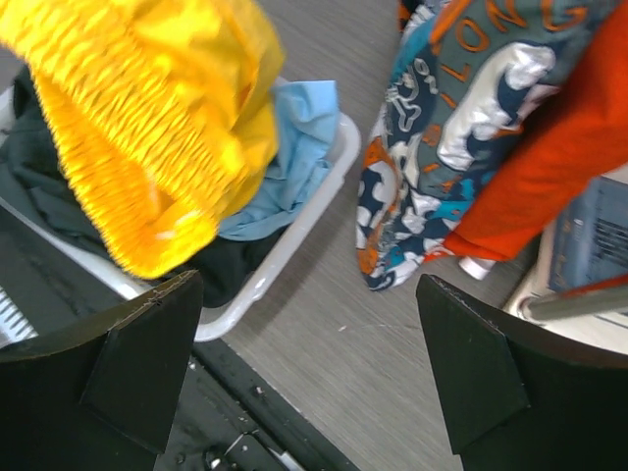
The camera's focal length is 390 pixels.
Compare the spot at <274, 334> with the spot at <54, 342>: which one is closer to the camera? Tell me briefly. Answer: The spot at <54, 342> is in front.
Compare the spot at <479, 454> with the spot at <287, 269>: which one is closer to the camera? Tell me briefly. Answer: The spot at <479, 454> is in front.
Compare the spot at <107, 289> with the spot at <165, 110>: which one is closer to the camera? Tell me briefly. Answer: The spot at <165, 110> is in front.
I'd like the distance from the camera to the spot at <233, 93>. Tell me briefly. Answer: About 0.241 meters.
